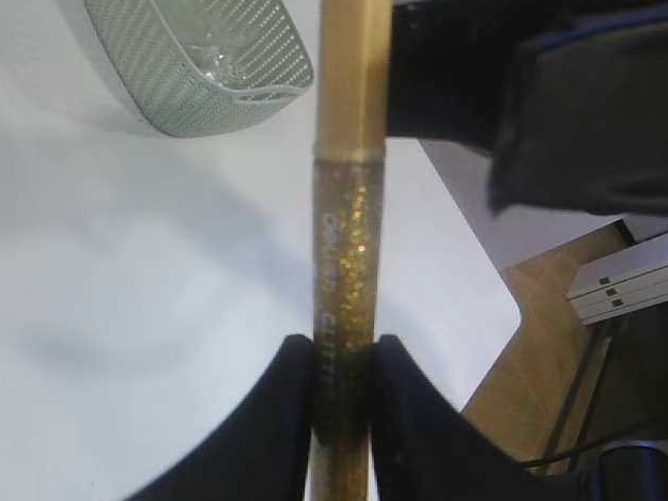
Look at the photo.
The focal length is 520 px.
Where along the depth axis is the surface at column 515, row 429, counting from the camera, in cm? Somewhere near 211.2cm.
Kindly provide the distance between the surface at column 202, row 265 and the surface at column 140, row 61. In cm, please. The distance is about 16.9cm.
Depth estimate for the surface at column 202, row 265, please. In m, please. The camera is 0.420m from the surface at column 202, row 265.
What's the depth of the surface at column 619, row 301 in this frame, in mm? 2814mm or so.
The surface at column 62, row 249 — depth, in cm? Maybe 35.2cm.
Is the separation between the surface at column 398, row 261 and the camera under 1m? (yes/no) Yes.
